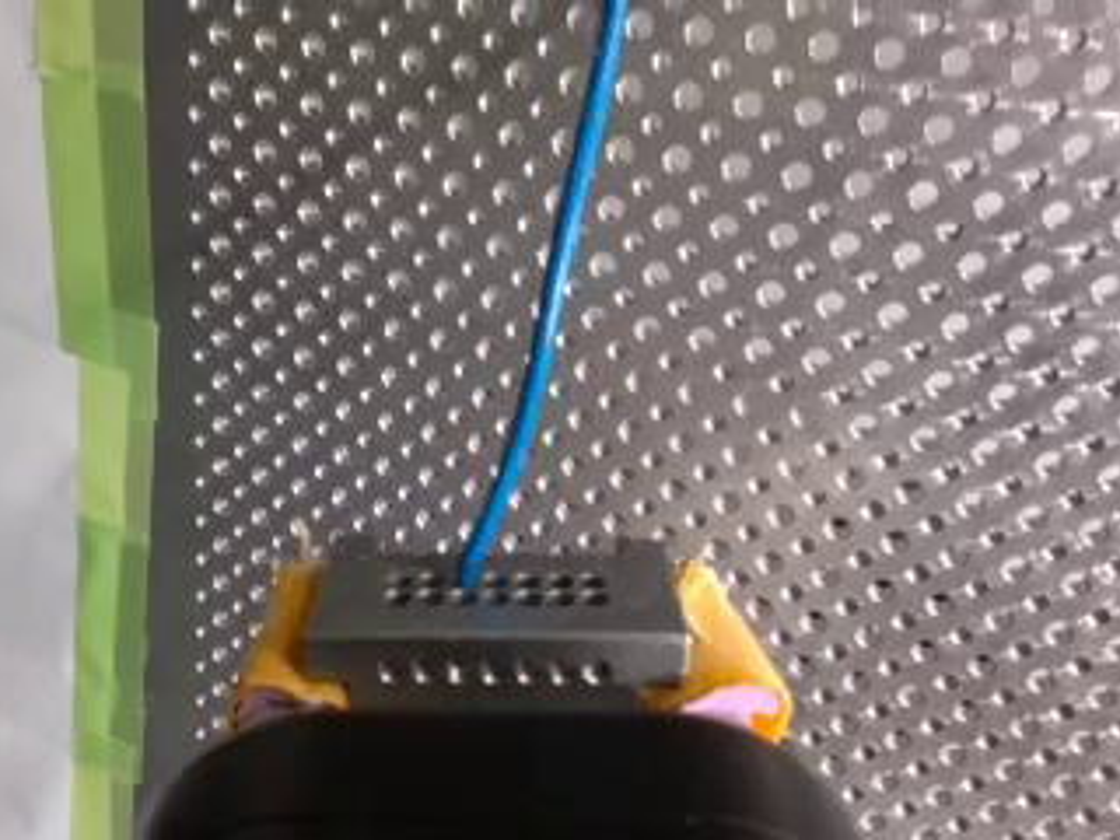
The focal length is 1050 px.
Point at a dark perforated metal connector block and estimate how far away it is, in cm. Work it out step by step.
Location: (561, 638)
Opposite edges: (309, 626), (684, 626)
Size in the image = 684 - 309 = 375 px
Real size ~ 4.1 cm
Depth = focal length * real size / size in the image = 1050 * 4.1 / 375 = 11.5 cm
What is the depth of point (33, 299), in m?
0.479
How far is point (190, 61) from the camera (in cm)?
41.1
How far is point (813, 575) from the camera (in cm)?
39.8
